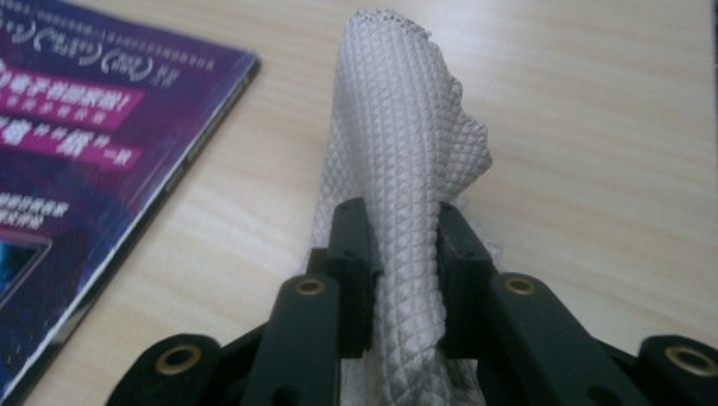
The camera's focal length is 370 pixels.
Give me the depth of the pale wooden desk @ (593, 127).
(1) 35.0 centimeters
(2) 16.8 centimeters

2

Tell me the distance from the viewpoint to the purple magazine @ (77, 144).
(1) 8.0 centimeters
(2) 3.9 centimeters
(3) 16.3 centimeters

3

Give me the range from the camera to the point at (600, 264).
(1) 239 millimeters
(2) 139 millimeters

2

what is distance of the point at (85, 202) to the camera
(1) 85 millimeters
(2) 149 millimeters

2

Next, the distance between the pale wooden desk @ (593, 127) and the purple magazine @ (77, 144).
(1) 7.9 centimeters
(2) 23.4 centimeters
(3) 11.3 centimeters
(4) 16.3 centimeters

2

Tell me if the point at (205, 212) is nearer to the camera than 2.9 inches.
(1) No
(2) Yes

1

